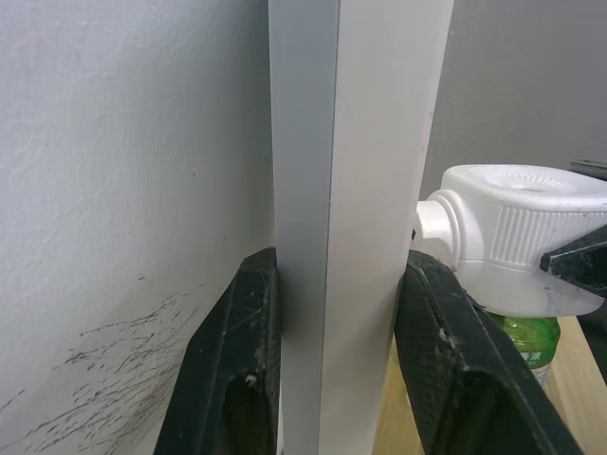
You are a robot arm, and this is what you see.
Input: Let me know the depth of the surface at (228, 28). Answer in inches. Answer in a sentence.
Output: In this image, the depth of the surface at (228, 28) is roughly 3.6 in.
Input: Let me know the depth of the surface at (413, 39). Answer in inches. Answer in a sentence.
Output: In this image, the depth of the surface at (413, 39) is roughly 2.4 in.
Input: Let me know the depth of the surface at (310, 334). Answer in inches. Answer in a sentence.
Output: In this image, the depth of the surface at (310, 334) is roughly 3.3 in.
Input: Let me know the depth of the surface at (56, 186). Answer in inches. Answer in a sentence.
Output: In this image, the depth of the surface at (56, 186) is roughly 2.8 in.
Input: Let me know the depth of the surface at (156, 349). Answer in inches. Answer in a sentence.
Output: In this image, the depth of the surface at (156, 349) is roughly 4.2 in.
